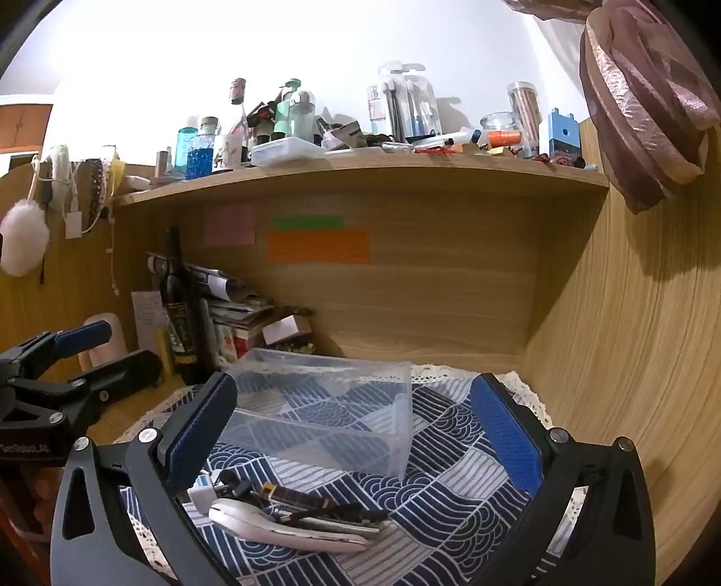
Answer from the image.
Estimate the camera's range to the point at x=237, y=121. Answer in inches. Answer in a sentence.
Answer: The distance from the camera to the point at x=237, y=121 comes out to 13.2 inches.
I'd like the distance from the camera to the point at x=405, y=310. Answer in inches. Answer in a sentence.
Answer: Relative to the camera, the point at x=405, y=310 sits at a depth of 19.9 inches.
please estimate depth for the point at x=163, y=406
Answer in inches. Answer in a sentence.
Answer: Seen from the camera, the point at x=163, y=406 lies at a depth of 14.0 inches.
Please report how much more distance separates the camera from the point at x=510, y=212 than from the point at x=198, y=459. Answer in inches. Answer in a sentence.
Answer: The point at x=510, y=212 is more remote from the camera than the point at x=198, y=459 by 13.5 inches.
